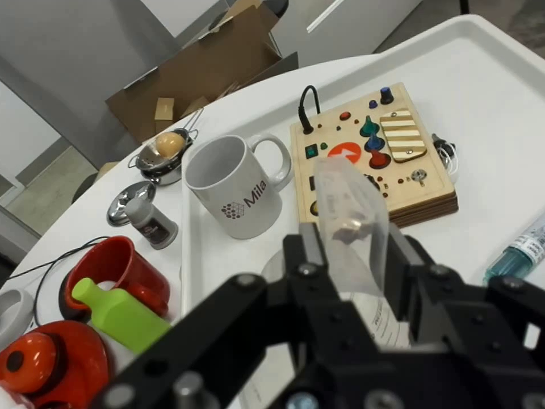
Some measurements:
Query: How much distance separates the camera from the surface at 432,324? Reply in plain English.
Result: Maybe 0.104 m.
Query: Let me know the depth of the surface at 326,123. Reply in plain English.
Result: The surface at 326,123 sits about 0.538 m away.
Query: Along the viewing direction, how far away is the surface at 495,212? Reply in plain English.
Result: I'd say 0.390 m.
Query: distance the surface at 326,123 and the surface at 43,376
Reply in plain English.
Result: My estimate is 0.444 m.
